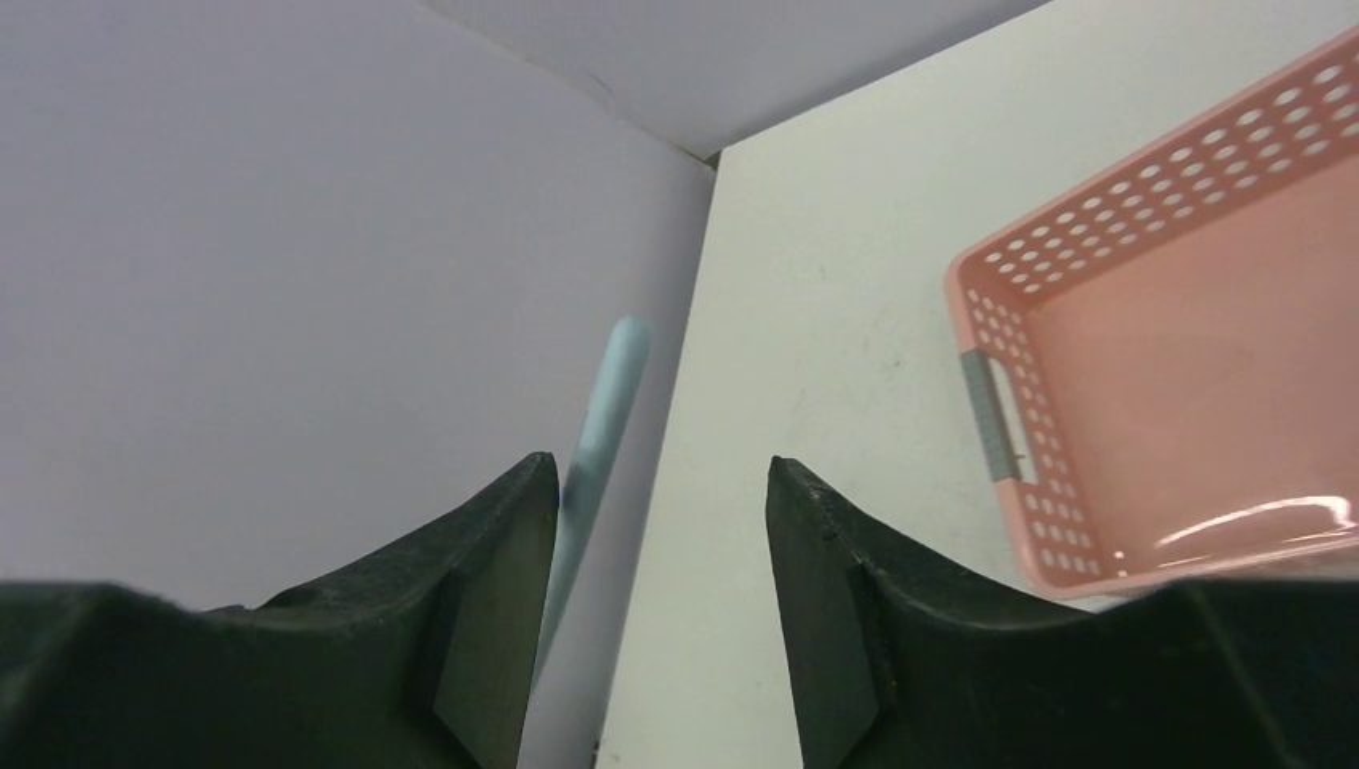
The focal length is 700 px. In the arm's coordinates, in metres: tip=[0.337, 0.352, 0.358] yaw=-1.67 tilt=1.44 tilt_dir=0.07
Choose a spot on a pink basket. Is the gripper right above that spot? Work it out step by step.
Pink basket: at (1153, 308)
Going straight down, the gripper lands at: (660, 468)
Gap right in the image ≈ 0.021 m
Gap up in the image ≈ 0.175 m
Image right, in the arm's axes = (cos(yaw), sin(yaw)) = (cos(-1.67), sin(-1.67)) = (-0.099, -0.995)
Image up, in the arm's axes = (-sin(yaw), cos(yaw)) = (0.995, -0.099)
Move = gap right · image right + gap up · image up = 0.021 · (-0.099, -0.995) + 0.175 · (0.995, -0.099) = (0.172, -0.038) m
New position = tip + move = (0.337, 0.352) + (0.172, -0.038) = (0.509, 0.314) m
Length of the move = √(0.172² + (-0.038)²) = 0.176 m
Lined up (within 0.02 m)? 0.176 ≥ 0.02, so no
